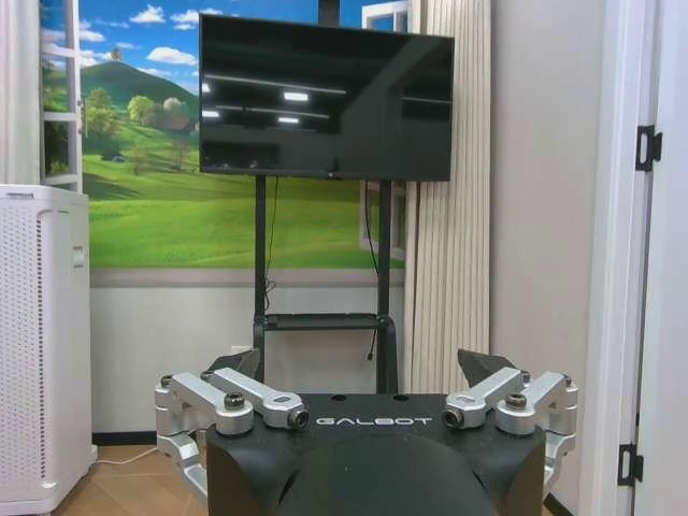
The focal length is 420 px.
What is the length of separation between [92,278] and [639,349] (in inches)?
78.81

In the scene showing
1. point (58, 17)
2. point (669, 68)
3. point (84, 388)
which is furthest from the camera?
point (58, 17)

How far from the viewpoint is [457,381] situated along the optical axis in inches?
72.34

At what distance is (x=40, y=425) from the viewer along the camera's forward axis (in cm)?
128.0

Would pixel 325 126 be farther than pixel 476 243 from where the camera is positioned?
No

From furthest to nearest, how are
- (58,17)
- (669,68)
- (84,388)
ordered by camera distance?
(58,17) > (84,388) > (669,68)

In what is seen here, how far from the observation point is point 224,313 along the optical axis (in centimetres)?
184.7

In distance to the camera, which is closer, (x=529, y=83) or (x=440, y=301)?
(x=529, y=83)

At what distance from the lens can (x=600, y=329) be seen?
4.028ft

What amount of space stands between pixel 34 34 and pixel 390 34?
137.2 centimetres

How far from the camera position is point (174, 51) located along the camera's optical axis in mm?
1744

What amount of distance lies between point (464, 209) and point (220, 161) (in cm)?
101.2

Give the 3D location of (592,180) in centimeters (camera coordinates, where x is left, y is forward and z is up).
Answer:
(-78.2, 129.0, 25.4)

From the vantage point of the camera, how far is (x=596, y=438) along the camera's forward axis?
1.236m

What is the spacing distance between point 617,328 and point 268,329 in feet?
3.740

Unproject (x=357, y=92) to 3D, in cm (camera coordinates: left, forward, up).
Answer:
(-6.8, 161.0, 65.0)

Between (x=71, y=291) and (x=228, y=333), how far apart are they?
0.653m

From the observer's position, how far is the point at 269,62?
154.2cm

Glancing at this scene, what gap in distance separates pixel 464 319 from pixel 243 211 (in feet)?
3.510

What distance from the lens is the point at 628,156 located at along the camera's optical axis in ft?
3.872

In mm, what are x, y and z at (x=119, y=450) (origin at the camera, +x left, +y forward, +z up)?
(936, 1775, -805)

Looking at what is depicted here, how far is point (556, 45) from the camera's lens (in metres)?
1.442
